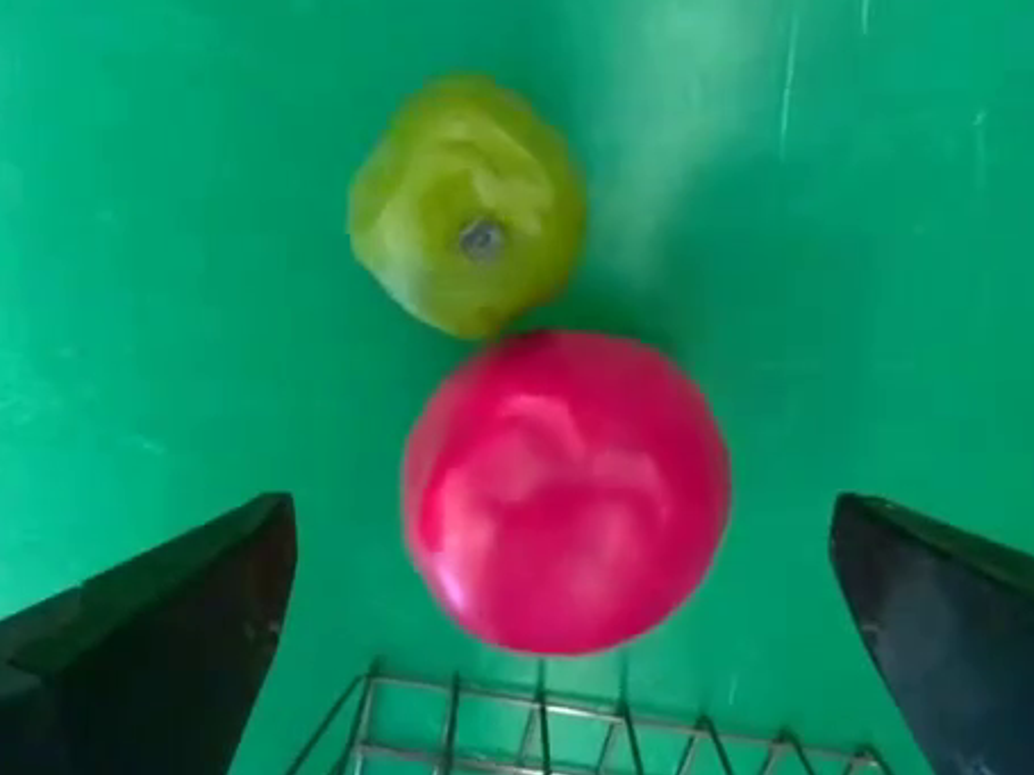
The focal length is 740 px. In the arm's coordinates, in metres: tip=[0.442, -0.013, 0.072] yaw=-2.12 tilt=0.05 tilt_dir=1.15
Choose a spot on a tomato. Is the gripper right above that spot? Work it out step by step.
Tomato: pixel (467, 205)
Going straight down, the gripper lands at: (565, 464)
Gap right in the image ≈ -0.018 m
Gap up in the image ≈ 0.043 m
Image right, in the arm's axes = (cos(yaw), sin(yaw)) = (cos(-2.12), sin(-2.12)) = (-0.522, -0.853)
Image up, in the arm's axes = (-sin(yaw), cos(yaw)) = (0.853, -0.522)
Move = gap right · image right + gap up · image up = -0.018 · (-0.522, -0.853) + 0.043 · (0.853, -0.522) = (0.046, -0.007) m
Target = tip + move = (0.442, -0.013) + (0.046, -0.007) = (0.488, -0.020) m
Distance to move = √(0.046² + (-0.007)²) = 0.047 m
Lined up (within 0.02 m)? 0.047 ≥ 0.02, so no
